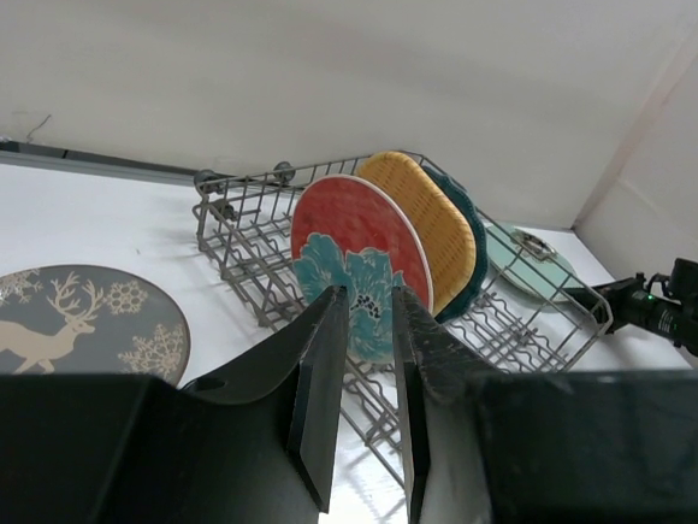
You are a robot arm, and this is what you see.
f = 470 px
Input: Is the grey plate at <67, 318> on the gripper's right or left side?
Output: Left, that's it.
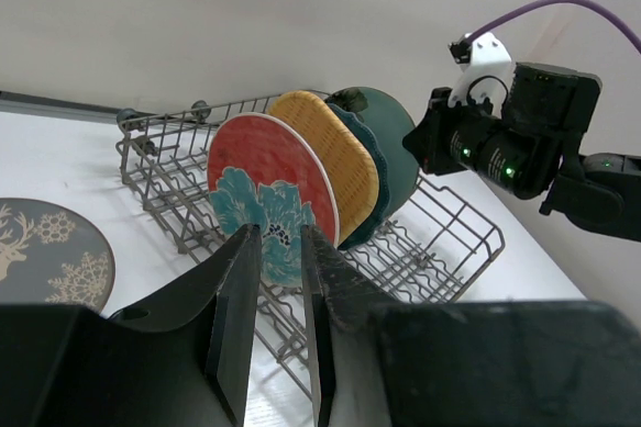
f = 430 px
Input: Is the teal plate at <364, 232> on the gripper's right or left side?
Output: Right, that's it.
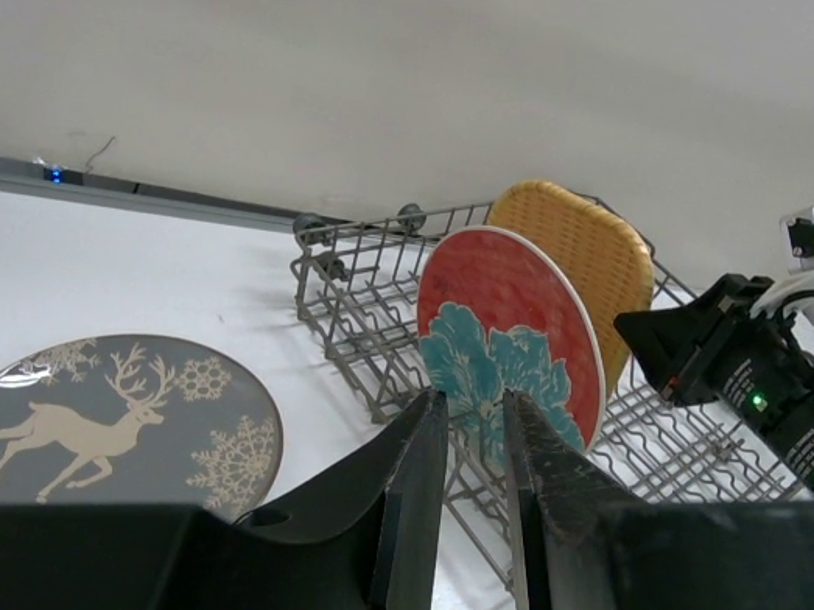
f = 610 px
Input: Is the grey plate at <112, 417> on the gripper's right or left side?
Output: Left, that's it.
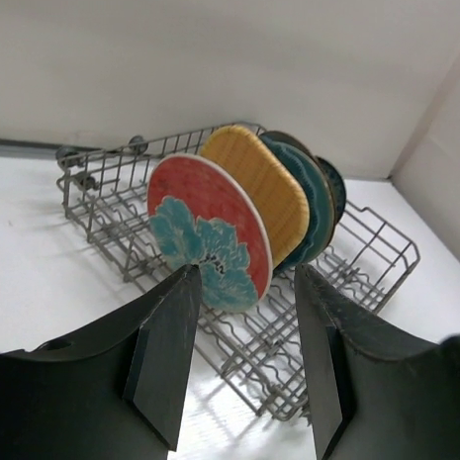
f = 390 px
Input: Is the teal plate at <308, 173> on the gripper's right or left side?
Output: Right, that's it.
